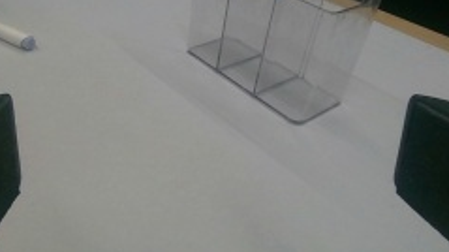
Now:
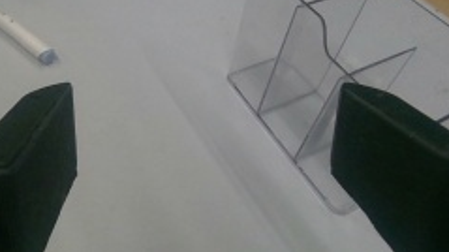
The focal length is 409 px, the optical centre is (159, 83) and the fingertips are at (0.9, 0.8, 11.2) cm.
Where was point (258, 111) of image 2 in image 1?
[217, 68]
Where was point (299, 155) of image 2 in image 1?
[256, 92]
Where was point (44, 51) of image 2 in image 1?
[25, 38]
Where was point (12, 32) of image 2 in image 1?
out of view
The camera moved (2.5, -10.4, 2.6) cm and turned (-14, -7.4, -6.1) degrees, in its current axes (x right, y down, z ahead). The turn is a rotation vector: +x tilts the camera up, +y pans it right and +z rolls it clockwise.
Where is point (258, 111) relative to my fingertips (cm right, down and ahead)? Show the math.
Same point in image 1: (217, 68)
Lens distortion: small
With the camera's turn undone = (217, 68) rotated by (14, 7.4, 6.1) degrees = (283, -27)
Disparity in y = -27 - 111 = -138 px
Pixels from centre = -27 - 83 = -110 px
Depth = (focal length · move down - pixels from centre · move ahead) / disparity = (409 · (-10.4) - (-110) · 2.6) / (-138) = (-4253.6 - (-286)) / (-138) = -3967.6 / (-138) = 28.8 cm
Right of the camera = (x - centre x) · depth / focal length = (258 - 159) · 28.8 / 409 = 7.0 cm
Down from the camera = (y - centre y) · depth / focal length = (111 - 83) · 28.8 / 409 = 2.0 cm
From the fingertips = (right, down, depth) - fingertips = (7.0, 2.0, 28.8) - (0.9, 0.8, 11.2) = (6.1, 1.2, 17.6) cm
Would closing now pinch that exact spot? no
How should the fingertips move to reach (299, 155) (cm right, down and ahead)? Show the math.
Same point in image 1: (256, 92)
Lens distortion: small
With the camera's turn undone = (256, 92) rotated by (14, 7.4, 6.1) degrees = (321, 3)
Disparity in y = 3 - 155 = -152 px
Pixels from centre = 3 - 83 = -80 px
Depth = (focal length · move down - pixels from centre · move ahead) / disparity = (409 · (-10.4) - (-80) · 2.6) / (-152) = (-4253.6 - (-208)) / (-152) = -4045.6 / (-152) = 26.6 cm
Right of the camera = (x - centre x) · depth / focal length = (299 - 159) · 26.6 / 409 = 9.1 cm
Down from the camera = (y - centre y) · depth / focal length = (155 - 83) · 26.6 / 409 = 4.7 cm
From the fingertips = (right, down, depth) - fingertips = (9.1, 4.7, 26.6) - (0.9, 0.8, 11.2) = (8.2, 3.9, 15.4) cm
Would closing now pinch that exact spot? no
